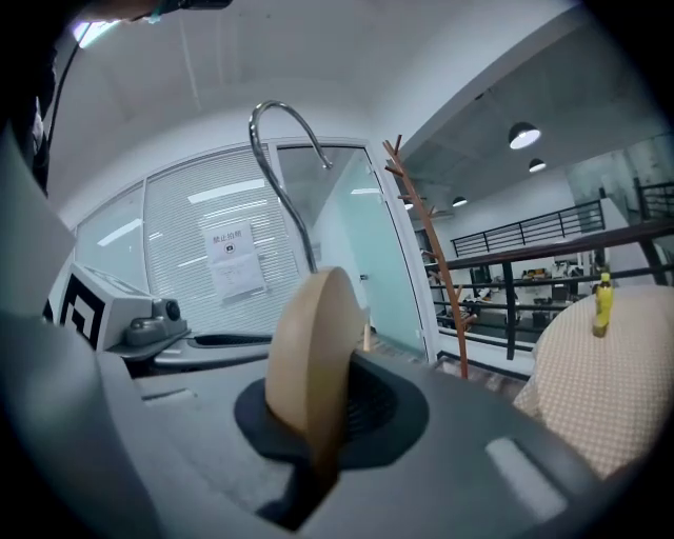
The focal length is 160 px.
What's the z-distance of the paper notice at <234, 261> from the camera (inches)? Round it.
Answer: 37 inches or so.
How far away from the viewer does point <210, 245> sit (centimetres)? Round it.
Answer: 89 centimetres.
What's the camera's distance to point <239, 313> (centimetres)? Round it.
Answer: Maybe 93 centimetres.
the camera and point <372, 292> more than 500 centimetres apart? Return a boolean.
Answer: False
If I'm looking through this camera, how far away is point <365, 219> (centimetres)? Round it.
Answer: The depth is 182 centimetres.
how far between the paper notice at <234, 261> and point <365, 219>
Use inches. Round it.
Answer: Close to 57 inches.
